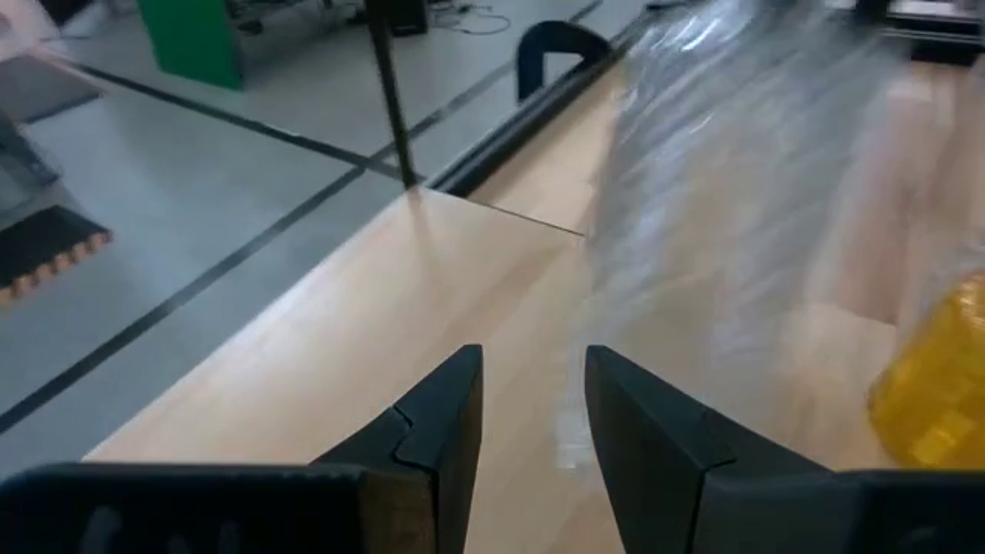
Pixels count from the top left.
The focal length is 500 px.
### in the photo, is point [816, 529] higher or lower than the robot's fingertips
lower

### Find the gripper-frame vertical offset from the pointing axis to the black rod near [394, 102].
5.5 centimeters up

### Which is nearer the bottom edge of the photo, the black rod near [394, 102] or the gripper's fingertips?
the gripper's fingertips

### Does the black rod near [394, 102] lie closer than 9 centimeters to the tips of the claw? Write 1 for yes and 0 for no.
0

